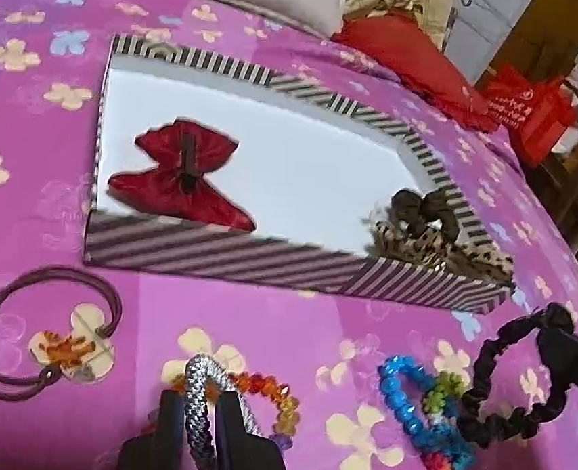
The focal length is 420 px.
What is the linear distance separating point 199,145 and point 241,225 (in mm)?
66

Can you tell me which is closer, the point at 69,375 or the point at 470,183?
the point at 69,375

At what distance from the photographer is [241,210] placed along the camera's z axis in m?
0.246

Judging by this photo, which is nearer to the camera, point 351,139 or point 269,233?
point 269,233

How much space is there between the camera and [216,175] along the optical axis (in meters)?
0.277

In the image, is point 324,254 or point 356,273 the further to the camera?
point 356,273

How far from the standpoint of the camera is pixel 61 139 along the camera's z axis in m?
0.237

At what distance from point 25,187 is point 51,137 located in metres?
0.054

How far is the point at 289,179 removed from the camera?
1.041ft

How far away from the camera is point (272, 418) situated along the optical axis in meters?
0.176

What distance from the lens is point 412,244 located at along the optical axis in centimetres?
27.6

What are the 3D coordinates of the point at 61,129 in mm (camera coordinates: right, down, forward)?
(-147, -77, 244)

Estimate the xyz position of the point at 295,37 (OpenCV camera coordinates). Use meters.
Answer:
(0.025, -0.325, 0.637)

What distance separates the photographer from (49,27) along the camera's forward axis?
0.356 m

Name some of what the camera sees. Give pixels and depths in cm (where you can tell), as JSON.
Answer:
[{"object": "blue bead bracelet", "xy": [411, 399]}, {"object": "orange bead bracelet", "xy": [269, 392]}, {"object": "red bow", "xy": [185, 175], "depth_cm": 22.8}, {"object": "charm", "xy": [39, 341], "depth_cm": 14.0}, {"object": "striped box", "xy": [269, 260], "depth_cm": 21.0}, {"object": "silver braided bracelet", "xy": [198, 399]}]

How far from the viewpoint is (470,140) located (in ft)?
2.619

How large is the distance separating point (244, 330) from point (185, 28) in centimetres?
44.8

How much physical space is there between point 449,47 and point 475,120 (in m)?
0.608
